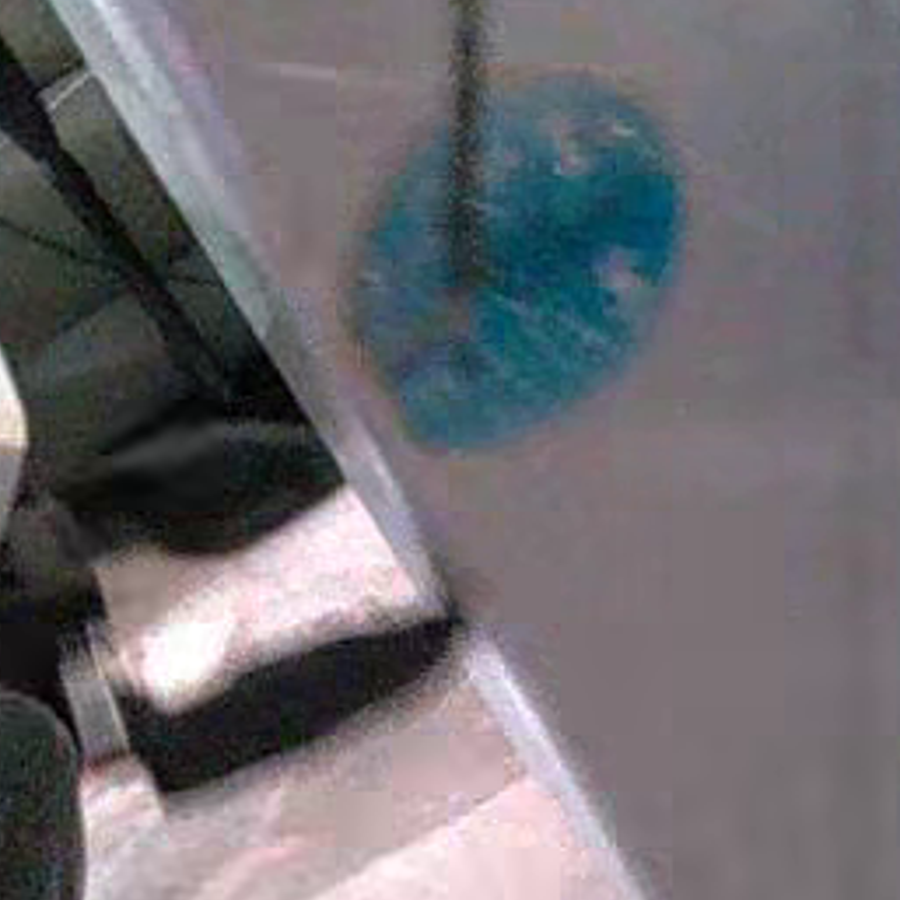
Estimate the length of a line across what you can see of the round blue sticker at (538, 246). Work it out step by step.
Physical size ~ 7.7 cm
Opposite edges: (378, 365), (669, 151)
Size in pixels = sqrt((669 - 378)**2 + (365 - 151)**2) = 361 px
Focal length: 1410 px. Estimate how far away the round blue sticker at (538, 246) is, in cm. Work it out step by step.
Distance from the camera = focal length * physical size / size in pixels = 1410 * 7.7 / 361 = 30.1 cm
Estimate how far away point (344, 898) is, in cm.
111.4
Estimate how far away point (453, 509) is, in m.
0.299
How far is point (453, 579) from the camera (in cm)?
30.6
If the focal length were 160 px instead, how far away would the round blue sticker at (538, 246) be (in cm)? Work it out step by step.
Distance from the camera = focal length * physical size / size in pixels = 160 * 7.7 / 361 = 3.4 cm
